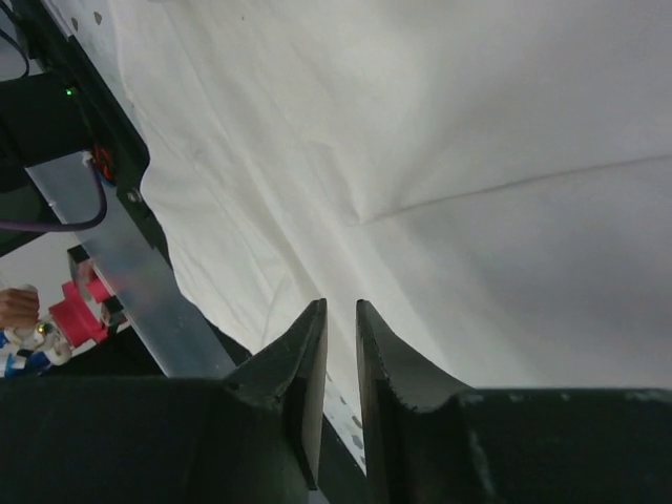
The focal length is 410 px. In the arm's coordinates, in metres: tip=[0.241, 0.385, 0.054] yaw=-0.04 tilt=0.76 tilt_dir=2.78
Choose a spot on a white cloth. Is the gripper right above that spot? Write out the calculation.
White cloth: pixel (452, 163)
Where the gripper would land: (409, 254)
Gap right in the picture ≈ 0.013 m
Gap up in the picture ≈ 0.046 m
Picture right, in the arm's axes = (cos(yaw), sin(yaw)) = (cos(-0.04), sin(-0.04)) = (0.999, -0.040)
Picture up, in the arm's axes = (-sin(yaw), cos(yaw)) = (0.040, 0.999)
Move = gap right × picture right + gap up × picture up = 0.013 × (0.999, -0.040) + 0.046 × (0.040, 0.999) = (0.015, 0.045) m
Goal = tip + move = (0.241, 0.385) + (0.015, 0.045) = (0.256, 0.430) m
Length of the move = √(0.015² + 0.045²) = 0.047 m
Lined up (within 0.02 m)? 0.047 ≥ 0.02, so no
